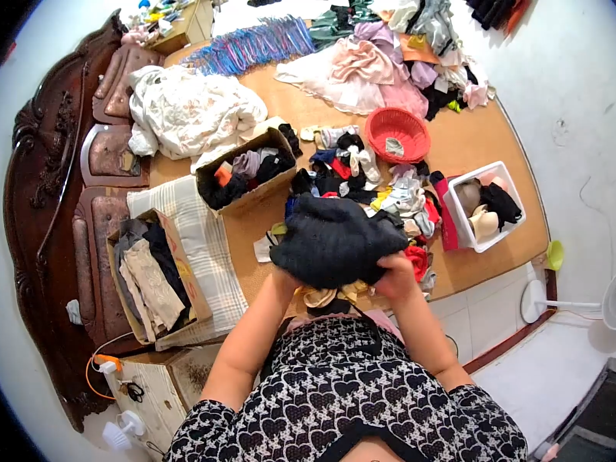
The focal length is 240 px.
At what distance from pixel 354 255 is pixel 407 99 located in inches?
38.62

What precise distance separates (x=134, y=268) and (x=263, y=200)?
522 mm

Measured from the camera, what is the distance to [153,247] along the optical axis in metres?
0.673

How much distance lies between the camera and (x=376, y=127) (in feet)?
3.142

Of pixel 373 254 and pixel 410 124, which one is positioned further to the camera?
pixel 410 124

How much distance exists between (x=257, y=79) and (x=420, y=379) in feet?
4.303

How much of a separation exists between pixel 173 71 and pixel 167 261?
38.97 inches

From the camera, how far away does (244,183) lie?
2.378 ft

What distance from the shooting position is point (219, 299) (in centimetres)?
82.0

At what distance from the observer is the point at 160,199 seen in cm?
85.7

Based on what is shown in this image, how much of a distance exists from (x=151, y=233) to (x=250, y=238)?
380 millimetres

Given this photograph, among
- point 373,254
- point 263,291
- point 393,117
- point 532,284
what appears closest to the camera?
point 373,254

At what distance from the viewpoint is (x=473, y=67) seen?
0.935 m

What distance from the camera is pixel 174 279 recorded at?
675mm

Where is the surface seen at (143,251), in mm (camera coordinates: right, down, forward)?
(-547, 68, 648)

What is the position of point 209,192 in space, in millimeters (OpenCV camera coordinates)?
(-333, -128, 742)

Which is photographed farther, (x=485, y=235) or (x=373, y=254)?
(x=485, y=235)

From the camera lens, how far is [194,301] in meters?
0.669

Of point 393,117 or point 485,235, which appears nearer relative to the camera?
point 485,235

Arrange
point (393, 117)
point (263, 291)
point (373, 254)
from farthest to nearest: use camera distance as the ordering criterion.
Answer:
point (393, 117) > point (263, 291) > point (373, 254)

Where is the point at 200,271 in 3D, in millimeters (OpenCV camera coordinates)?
(-411, 153, 829)

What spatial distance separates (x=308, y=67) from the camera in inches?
39.99

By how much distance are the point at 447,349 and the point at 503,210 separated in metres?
0.659
